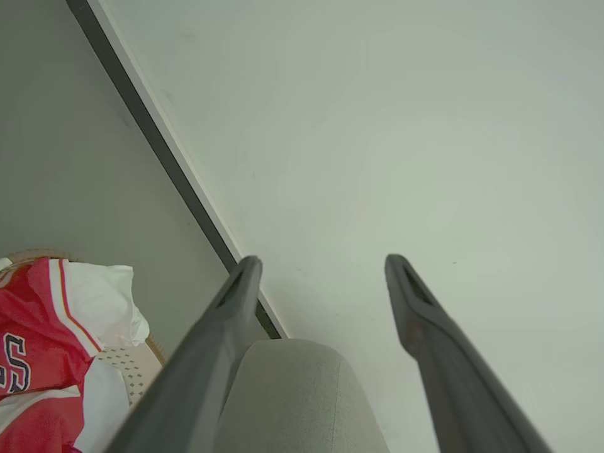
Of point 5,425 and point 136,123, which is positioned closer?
point 5,425

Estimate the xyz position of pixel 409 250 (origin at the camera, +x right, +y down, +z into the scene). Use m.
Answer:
(0.262, 0.059, 0.734)

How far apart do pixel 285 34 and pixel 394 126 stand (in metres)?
0.252

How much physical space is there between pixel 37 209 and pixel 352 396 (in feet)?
2.114

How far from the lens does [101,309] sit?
374 mm

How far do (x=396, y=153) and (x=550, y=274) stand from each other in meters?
0.495

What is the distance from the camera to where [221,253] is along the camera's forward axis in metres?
0.841

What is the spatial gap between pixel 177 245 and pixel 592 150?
869mm

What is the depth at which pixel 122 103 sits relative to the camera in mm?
648

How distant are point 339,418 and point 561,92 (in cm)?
70.1

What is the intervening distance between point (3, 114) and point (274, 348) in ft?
2.025

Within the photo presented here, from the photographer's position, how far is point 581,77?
480mm

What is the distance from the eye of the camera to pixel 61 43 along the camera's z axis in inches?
21.45

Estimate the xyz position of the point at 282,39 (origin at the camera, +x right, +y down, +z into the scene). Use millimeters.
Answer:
(-32, -322, 541)

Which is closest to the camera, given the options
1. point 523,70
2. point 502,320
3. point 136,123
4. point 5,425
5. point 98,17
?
point 5,425

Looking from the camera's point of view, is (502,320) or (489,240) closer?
(489,240)

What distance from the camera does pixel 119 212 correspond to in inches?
23.47

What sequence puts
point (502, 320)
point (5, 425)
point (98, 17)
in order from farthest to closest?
1. point (502, 320)
2. point (98, 17)
3. point (5, 425)

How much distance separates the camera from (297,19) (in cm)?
52.1

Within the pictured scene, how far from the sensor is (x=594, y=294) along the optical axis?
27.61 inches

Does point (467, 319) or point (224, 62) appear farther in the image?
point (467, 319)

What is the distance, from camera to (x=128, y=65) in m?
0.602

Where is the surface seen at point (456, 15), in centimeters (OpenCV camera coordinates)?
(24.4, -33.4, 47.5)
